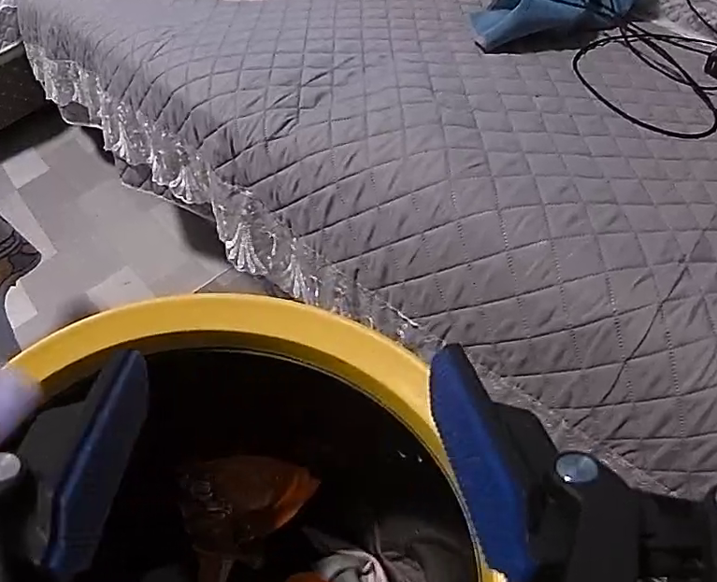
Find the real distance, not the image one, between point (113, 390) and point (133, 319). Answer in millimetres. Reply in plain English. Close to 179 mm.
Estimate the true distance between point (714, 390) and point (66, 234). Answer in millimetres. Reply in plain English. About 1139 mm apart.
camera to point (595, 375) distance pls
Answer in millimetres. Reply in plain English. The camera is 408 mm from point (595, 375).
Point (571, 48) or point (66, 234), which one's closer? Reply in plain English. I'd say point (571, 48).
What's the distance to point (714, 390) from the camera position in millimetres? Reply in plain English. That's 353 mm.
Is point (133, 319) located more distant from the camera compared to point (113, 390)? (yes/no) Yes
What's the 3D distance point (595, 375) to point (571, 48) in millimetres? Reply in plain English. Roughly 458 mm.
